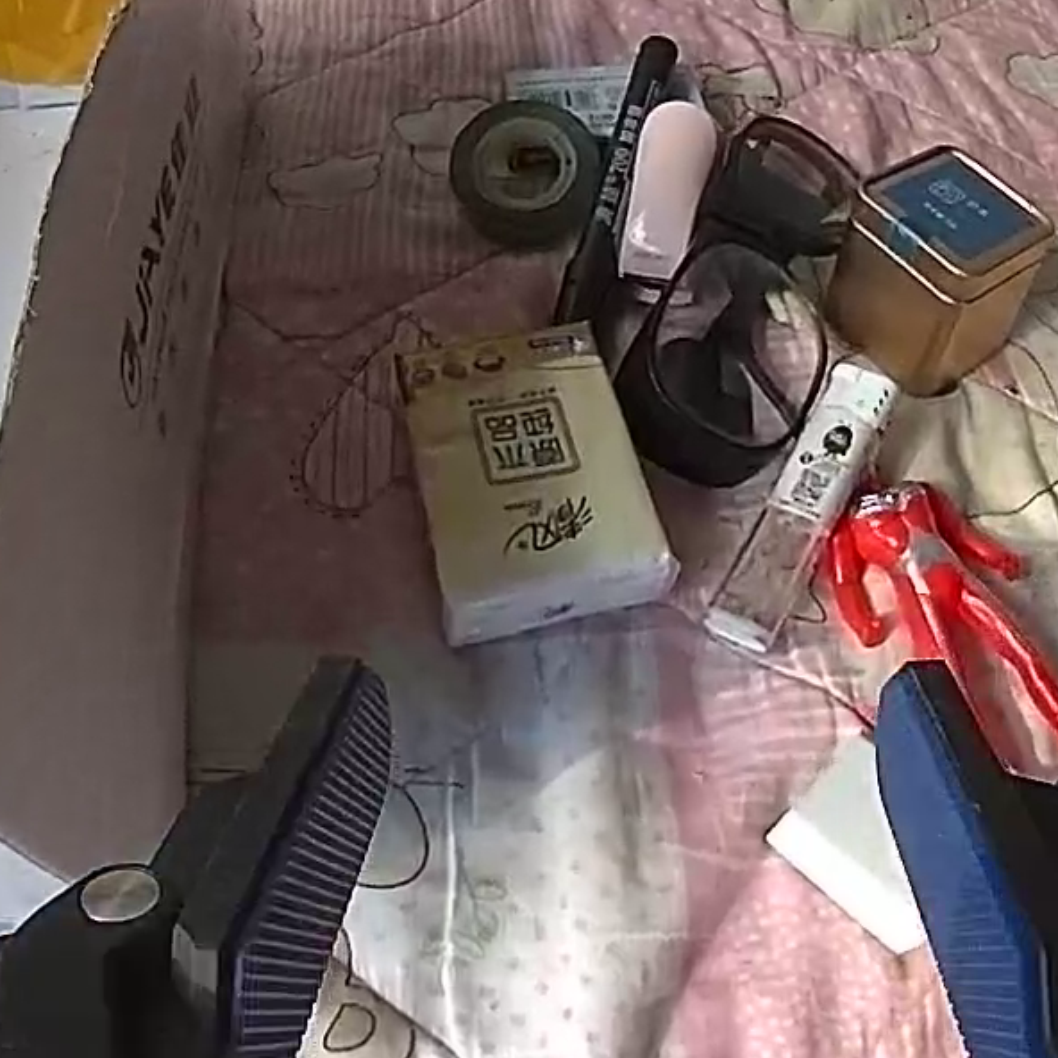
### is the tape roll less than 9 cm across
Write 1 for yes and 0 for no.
1

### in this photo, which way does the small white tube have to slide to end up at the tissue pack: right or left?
left

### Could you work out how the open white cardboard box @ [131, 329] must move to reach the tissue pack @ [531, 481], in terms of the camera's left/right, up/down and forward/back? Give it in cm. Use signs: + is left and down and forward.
-8.1, 3.4, 4.9

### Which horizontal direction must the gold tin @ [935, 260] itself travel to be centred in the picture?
left

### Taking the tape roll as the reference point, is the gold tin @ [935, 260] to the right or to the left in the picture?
right

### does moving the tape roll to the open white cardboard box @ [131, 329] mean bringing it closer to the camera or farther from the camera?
closer

